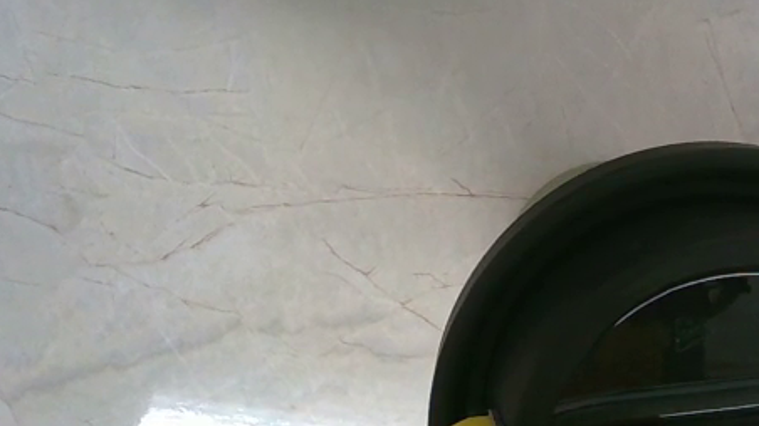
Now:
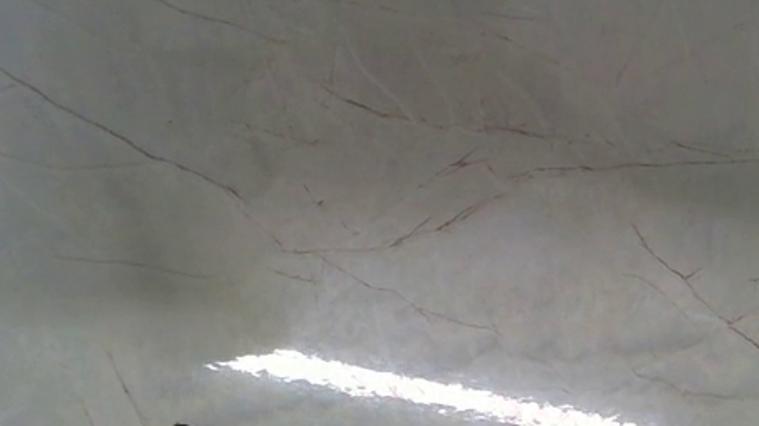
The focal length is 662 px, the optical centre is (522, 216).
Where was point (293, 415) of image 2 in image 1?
[101, 376]
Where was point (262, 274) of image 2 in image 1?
[75, 280]
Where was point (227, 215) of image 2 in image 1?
[50, 243]
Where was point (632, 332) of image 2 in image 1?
[333, 312]
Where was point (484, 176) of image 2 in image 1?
[219, 212]
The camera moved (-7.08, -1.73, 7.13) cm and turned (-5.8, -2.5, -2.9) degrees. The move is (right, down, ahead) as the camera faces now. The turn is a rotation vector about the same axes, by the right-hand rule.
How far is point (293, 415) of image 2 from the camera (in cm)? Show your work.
In image 1: (101, 376)
Lens distortion: small
With the camera's turn undone = (101, 376) rotated by (5.8, 2.5, 2.9) degrees = (142, 284)
Disparity in x = 142 - 293 = -151 px
Pixels from centre = 142 - 522 = -380 px
Depth = (focal length × move right - pixels from centre × move ahead) / disparity = (662 × (-7.08) - (-380) × 7.13) / (-151) = (-4686.96 - (-2709.4)) / (-151) = -1977.56 / (-151) = 13.1 cm
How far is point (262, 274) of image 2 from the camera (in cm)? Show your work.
In image 1: (75, 280)
Lens distortion: small
With the camera's turn undone = (75, 280) rotated by (5.8, 2.5, 2.9) degrees = (116, 191)
Disparity in x = 116 - 262 = -146 px
Pixels from centre = 116 - 522 = -406 px
Depth = (focal length × move right - pixels from centre × move ahead) / disparity = (662 × (-7.08) - (-406) × 7.13) / (-146) = (-4686.96 - (-2894.78)) / (-146) = -1792.18 / (-146) = 12.3 cm
